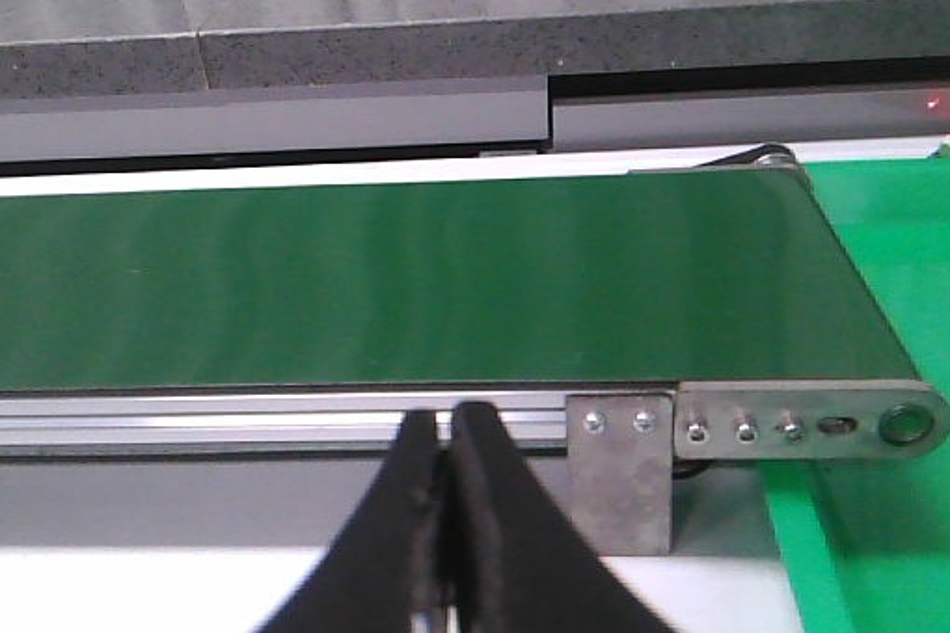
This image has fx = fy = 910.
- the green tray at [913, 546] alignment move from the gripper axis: Right by 153 millimeters, then down by 136 millimeters.
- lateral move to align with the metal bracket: Right by 55 millimeters.
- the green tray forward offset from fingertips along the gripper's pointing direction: 154 millimeters.
